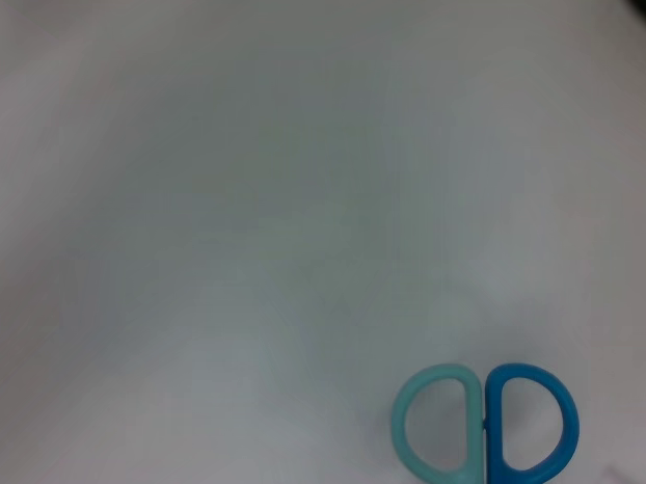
If I drew a straight line from point [385, 474] to point [321, 451], how long would it be?
A) 4.9 cm B) 2.5 cm
Answer:
B)
Let me know the depth of point [220, 194].
A) 26.6 cm B) 17.3 cm C) 11.3 cm D) 7.3 cm
Answer:
A)
Judging from the image, how far is point [220, 194] from point [32, 405]?
A) 16.8 cm B) 11.4 cm
Answer:
B)
So how far away from us is point [102, 251] in this picture?
A) 26.8 cm B) 233.4 cm C) 113.4 cm D) 55.1 cm
Answer:
A)
what is distance of point [321, 451] to the camera
A) 45.4 cm B) 23.9 cm C) 12.6 cm D) 86.3 cm
Answer:
B)
Find the distance between point [385, 474] and the camera.
A) 38.0 cm B) 8.8 cm C) 23.3 cm D) 14.4 cm
Answer:
C)
Is the separation between point [32, 405] and the camera under 10 cm?
A) No B) Yes
Answer:
A)
For this image, determine the depth of point [642, 240].
A) 71.1 cm B) 122.9 cm C) 23.8 cm D) 41.1 cm
Answer:
C)
